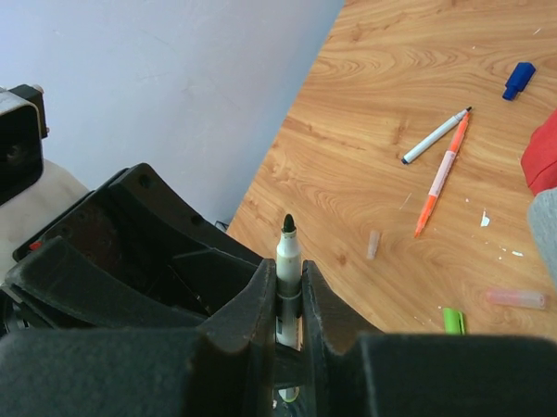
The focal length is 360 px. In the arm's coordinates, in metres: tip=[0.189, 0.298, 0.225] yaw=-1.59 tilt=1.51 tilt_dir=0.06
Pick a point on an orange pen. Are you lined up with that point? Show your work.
Orange pen: pixel (438, 182)
Where the gripper would land if lowered vertically: (507, 356)
Gap right in the image ≈ -0.008 m
Gap up in the image ≈ 0.168 m
Image right, in the arm's axes = (cos(yaw), sin(yaw)) = (cos(-1.59), sin(-1.59)) = (-0.019, -1.000)
Image up, in the arm's axes = (-sin(yaw), cos(yaw)) = (1.000, -0.019)
Move = gap right · image right + gap up · image up = -0.008 · (-0.019, -1.000) + 0.168 · (1.000, -0.019) = (0.168, 0.005) m
New position = tip + move = (0.189, 0.298) + (0.168, 0.005) = (0.357, 0.303) m
Distance to move = √(0.168² + 0.005²) = 0.168 m
Lined up (within 0.02 m)? 0.168 ≥ 0.02, so no
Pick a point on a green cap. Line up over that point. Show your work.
Green cap: pixel (452, 320)
Where the gripper would land if lowered vertically: (507, 356)
Gap right in the image ≈ -0.031 m
Gap up in the image ≈ 0.033 m
Image right, in the arm's axes = (cos(yaw), sin(yaw)) = (cos(-1.59), sin(-1.59)) = (-0.019, -1.000)
Image up, in the arm's axes = (-sin(yaw), cos(yaw)) = (1.000, -0.019)
Move = gap right · image right + gap up · image up = -0.031 · (-0.019, -1.000) + 0.033 · (1.000, -0.019) = (0.034, 0.030) m
New position = tip + move = (0.189, 0.298) + (0.034, 0.030) = (0.223, 0.328) m
Distance to move = √(0.034² + 0.030²) = 0.045 m
Lined up before the move (within 0.02 m)? 0.045 ≥ 0.02, so no
